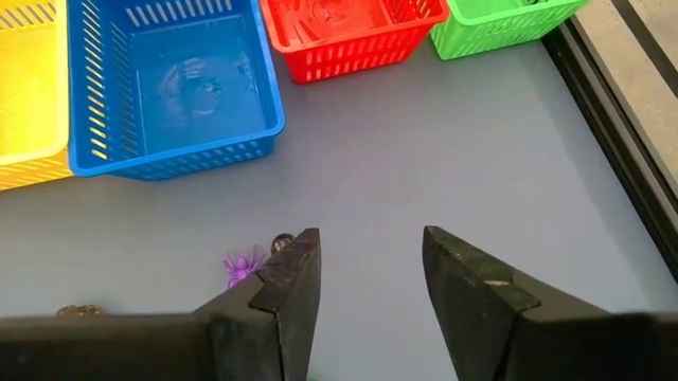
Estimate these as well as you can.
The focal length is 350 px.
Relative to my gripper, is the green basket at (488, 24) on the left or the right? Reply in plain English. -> Should be right.
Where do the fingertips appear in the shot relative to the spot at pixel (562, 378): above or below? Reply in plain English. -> The fingertips appear above the spot at pixel (562, 378) in the shot.
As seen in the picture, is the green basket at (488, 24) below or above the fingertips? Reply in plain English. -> The green basket at (488, 24) appears above the fingertips in the picture.
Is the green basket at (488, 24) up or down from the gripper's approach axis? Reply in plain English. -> Move the gripper up.
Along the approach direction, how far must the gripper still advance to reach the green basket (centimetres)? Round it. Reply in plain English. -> 15cm from the fingertips.
